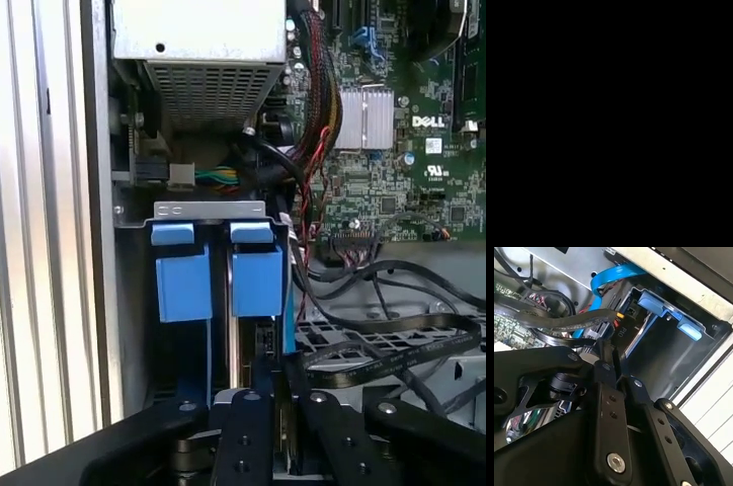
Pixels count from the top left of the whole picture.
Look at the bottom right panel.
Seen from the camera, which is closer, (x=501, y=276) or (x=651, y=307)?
(x=651, y=307)

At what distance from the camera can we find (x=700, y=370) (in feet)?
0.514

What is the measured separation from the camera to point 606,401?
91mm

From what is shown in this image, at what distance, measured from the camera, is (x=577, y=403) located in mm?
109

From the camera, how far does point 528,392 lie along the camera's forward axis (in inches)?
3.67

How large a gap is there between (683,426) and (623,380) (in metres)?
0.041

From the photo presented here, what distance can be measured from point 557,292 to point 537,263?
45mm

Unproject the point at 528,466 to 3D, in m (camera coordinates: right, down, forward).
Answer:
(-0.023, 0.027, 0.060)

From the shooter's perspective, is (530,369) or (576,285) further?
(576,285)

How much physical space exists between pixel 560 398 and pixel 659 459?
0.054m

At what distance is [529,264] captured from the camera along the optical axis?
0.275m

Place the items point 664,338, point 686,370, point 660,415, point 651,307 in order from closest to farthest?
point 660,415 < point 651,307 < point 686,370 < point 664,338

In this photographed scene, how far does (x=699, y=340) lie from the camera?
175 mm

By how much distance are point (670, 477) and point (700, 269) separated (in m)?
0.110

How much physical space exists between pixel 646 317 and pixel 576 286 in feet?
0.539

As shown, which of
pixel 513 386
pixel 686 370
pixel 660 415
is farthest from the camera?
pixel 686 370

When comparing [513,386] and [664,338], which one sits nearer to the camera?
[513,386]

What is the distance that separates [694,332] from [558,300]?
0.633 feet

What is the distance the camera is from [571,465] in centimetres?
6.7

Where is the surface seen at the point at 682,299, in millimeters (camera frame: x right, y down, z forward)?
(44, -43, 146)

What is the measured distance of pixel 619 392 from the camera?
0.101m

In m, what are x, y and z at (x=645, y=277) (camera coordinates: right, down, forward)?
(0.021, -0.058, 0.146)

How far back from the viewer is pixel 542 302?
0.278 meters
